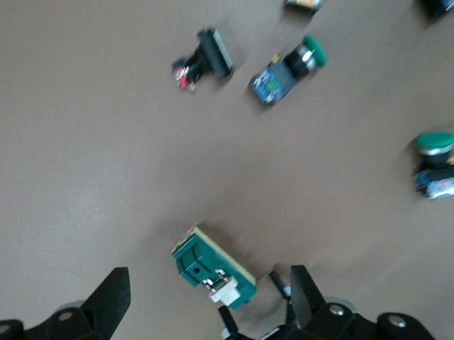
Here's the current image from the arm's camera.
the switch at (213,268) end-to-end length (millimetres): 123
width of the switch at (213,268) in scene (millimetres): 51
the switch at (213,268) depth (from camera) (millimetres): 337
